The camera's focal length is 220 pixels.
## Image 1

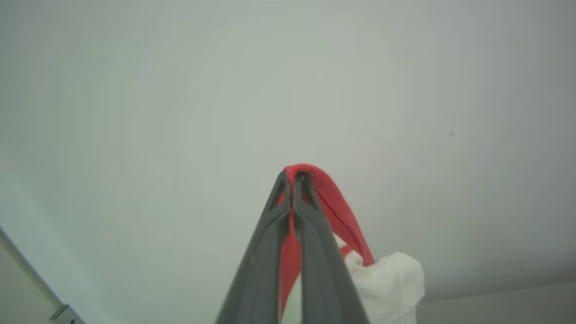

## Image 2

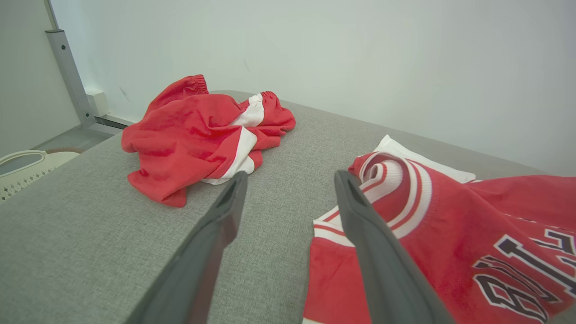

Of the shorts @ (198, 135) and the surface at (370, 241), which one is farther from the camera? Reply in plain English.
The shorts @ (198, 135) is further.

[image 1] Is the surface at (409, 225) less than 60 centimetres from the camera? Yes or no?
Yes

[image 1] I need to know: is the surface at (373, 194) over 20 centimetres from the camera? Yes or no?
Yes

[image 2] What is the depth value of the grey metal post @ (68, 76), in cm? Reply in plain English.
Around 61.1 centimetres.

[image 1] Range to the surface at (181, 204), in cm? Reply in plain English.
46.8 centimetres from the camera.

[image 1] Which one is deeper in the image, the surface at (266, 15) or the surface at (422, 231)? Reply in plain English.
The surface at (422, 231) is the more distant one.

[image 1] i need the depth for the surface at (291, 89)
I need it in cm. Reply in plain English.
The depth is 37.2 centimetres.

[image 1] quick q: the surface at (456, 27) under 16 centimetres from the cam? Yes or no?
No

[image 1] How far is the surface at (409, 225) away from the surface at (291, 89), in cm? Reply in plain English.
About 34.3 centimetres apart.

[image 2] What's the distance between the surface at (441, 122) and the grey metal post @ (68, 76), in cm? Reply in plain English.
approx 107.9 centimetres

